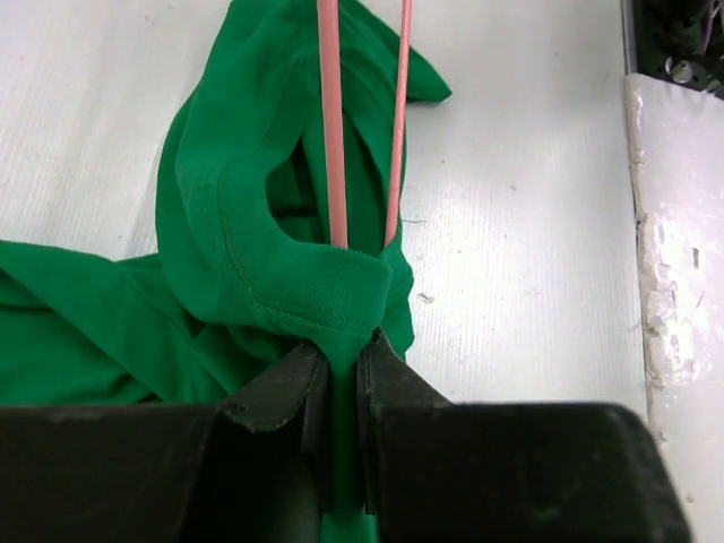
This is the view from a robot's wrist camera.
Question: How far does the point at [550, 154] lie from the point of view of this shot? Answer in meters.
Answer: 0.371

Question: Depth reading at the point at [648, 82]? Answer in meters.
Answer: 0.412

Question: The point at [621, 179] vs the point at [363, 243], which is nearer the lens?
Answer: point at [363, 243]

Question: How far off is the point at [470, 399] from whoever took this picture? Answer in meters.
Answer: 0.305

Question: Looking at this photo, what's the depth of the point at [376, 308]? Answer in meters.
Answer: 0.126

